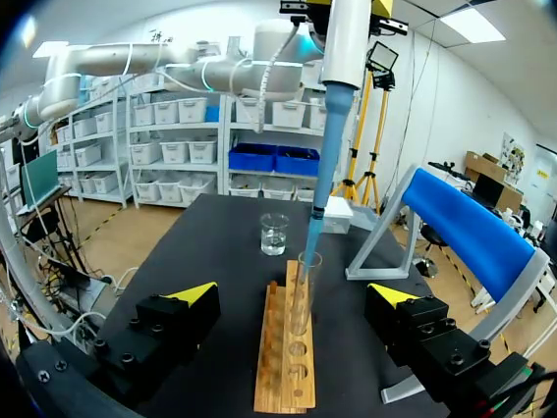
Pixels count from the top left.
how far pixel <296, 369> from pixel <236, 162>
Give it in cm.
177.7 cm.
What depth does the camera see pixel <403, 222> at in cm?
231.3 cm.
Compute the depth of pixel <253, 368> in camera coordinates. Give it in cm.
23.7 cm.
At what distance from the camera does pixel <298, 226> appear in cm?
61.8 cm.
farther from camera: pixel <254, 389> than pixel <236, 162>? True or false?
False.
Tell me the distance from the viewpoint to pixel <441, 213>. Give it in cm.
22.3 cm.
